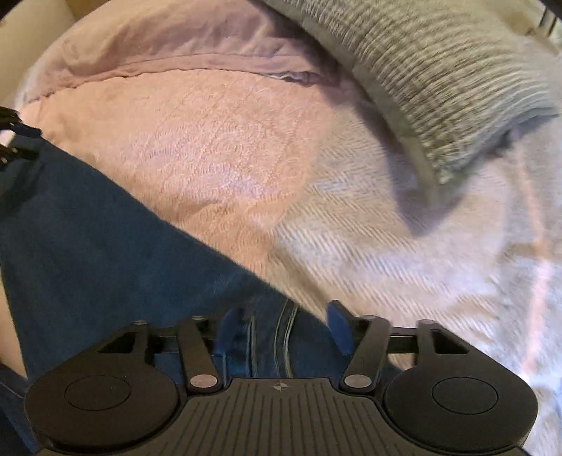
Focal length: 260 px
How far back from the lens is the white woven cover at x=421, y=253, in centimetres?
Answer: 19.0 centimetres.
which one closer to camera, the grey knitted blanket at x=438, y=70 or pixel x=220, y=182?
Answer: The grey knitted blanket at x=438, y=70.
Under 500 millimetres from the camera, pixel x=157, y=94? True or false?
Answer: True.
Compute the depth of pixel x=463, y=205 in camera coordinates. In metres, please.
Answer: 0.198 metres.
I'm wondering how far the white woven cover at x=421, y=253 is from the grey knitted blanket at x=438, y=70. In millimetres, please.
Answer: 151 millimetres.
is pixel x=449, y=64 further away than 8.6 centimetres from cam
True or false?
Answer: True.
